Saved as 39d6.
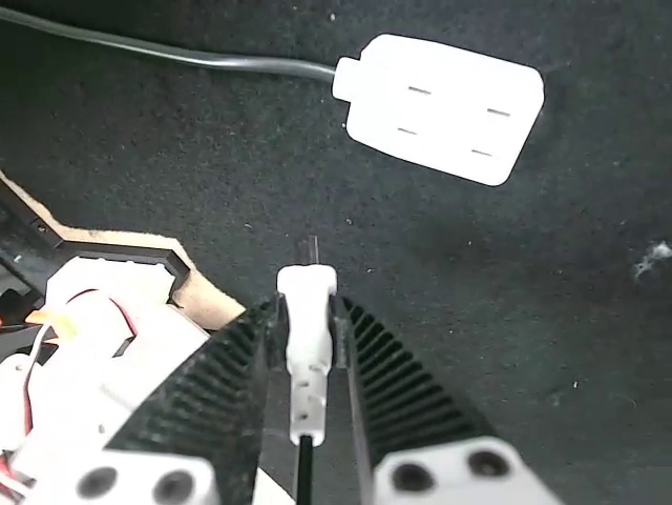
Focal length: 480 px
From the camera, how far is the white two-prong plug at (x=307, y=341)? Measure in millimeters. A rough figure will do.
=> 129 mm.
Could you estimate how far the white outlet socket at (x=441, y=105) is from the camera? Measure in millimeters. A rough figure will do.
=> 136 mm.
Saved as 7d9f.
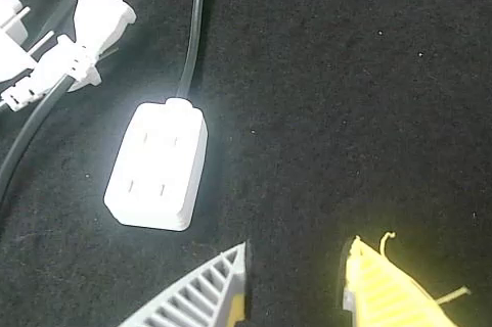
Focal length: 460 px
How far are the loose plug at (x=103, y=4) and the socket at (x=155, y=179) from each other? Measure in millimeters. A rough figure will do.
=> 81 mm.
